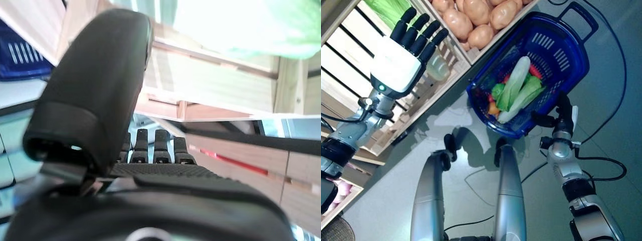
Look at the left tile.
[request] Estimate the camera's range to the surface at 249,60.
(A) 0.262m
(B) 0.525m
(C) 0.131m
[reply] A
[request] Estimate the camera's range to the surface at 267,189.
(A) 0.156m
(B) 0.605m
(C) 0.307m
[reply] C
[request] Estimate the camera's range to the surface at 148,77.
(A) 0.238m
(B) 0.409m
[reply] A
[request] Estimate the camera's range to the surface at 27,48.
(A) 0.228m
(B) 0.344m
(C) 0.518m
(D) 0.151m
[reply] C
